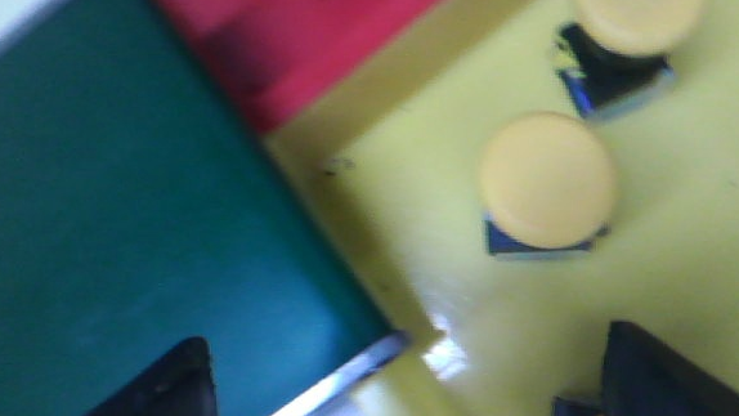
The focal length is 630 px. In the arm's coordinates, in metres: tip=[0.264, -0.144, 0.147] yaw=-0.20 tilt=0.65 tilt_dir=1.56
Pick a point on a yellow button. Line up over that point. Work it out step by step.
Yellow button: at (547, 169)
Going straight down, the gripper lands at: (465, 384)
Gap right in the image ≈ 0.030 m
Gap up in the image ≈ 0.056 m
Image right, in the arm's axes = (cos(yaw), sin(yaw)) = (cos(-0.20), sin(-0.20)) = (0.980, -0.199)
Image up, in the arm's axes = (-sin(yaw), cos(yaw)) = (0.199, 0.980)
Move = gap right × image right + gap up × image up = 0.030 × (0.980, -0.199) + 0.056 × (0.199, 0.980) = (0.041, 0.049) m
Target = tip + move = (0.264, -0.144) + (0.041, 0.049) = (0.305, -0.095) m
Distance to move = √(0.041² + 0.049²) = 0.064 m
Already lined up (within 0.02 m)? 0.064 ≥ 0.02, so no
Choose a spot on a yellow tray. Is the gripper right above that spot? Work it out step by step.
Yellow tray: at (707, 259)
Going straight down, the gripper lands at: (465, 384)
Gap right in the image ≈ 0.091 m
Gap up in the image ≈ 0.044 m
Image right, in the arm's axes = (cos(yaw), sin(yaw)) = (cos(-0.20), sin(-0.20)) = (0.980, -0.199)
Image up, in the arm's axes = (-sin(yaw), cos(yaw)) = (0.199, 0.980)
Move = gap right × image right + gap up × image up = 0.091 × (0.980, -0.199) + 0.044 × (0.199, 0.980) = (0.098, 0.025) m
Target = tip + move = (0.264, -0.144) + (0.098, 0.025) = (0.362, -0.119) m
Distance to move = √(0.098² + 0.025²) = 0.101 m
Lined up (within 0.02 m)? 0.101 ≥ 0.02, so no
